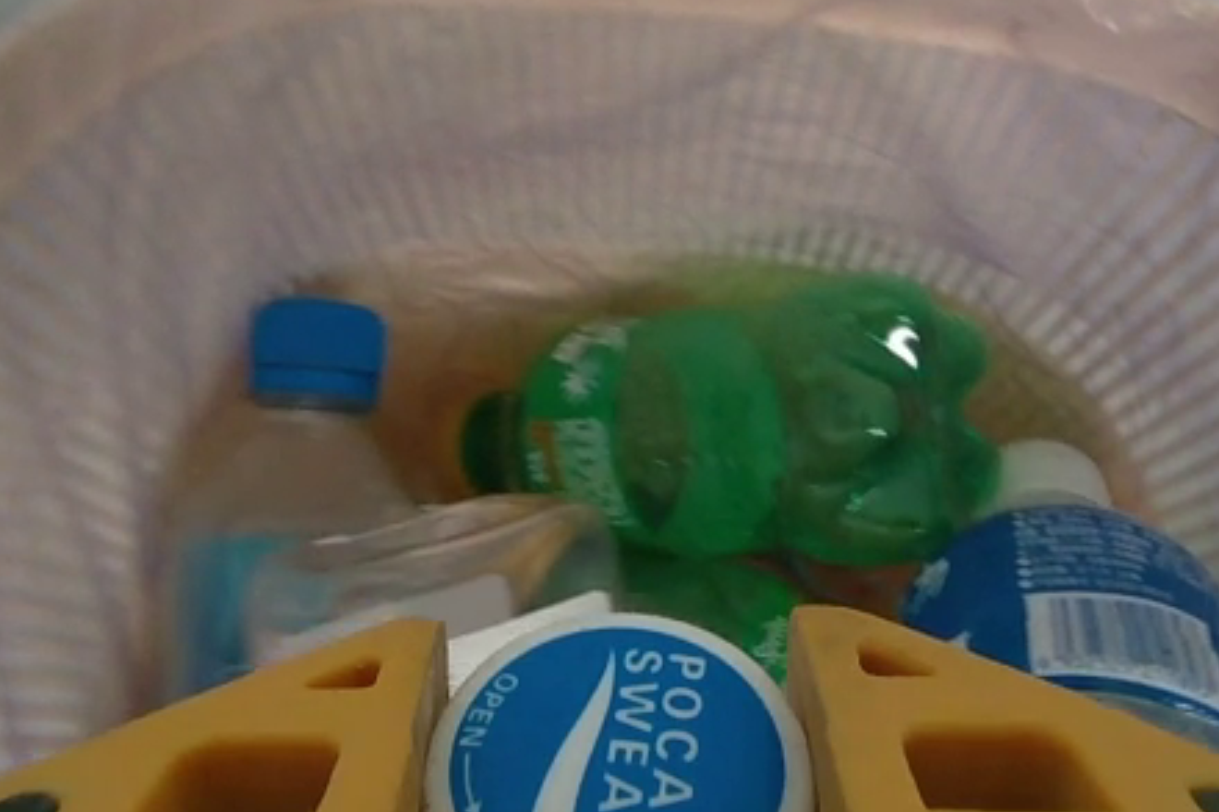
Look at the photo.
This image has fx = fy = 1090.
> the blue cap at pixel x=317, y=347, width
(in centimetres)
2.8 cm
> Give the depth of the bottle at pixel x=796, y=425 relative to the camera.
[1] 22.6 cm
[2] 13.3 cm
1
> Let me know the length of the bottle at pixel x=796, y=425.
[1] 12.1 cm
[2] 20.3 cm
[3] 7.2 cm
1
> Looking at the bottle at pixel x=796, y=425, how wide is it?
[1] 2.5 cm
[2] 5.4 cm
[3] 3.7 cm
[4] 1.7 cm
2
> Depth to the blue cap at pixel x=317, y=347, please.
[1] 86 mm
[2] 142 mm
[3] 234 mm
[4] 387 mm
3
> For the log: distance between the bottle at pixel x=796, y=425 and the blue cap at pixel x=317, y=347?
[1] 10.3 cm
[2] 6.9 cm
1
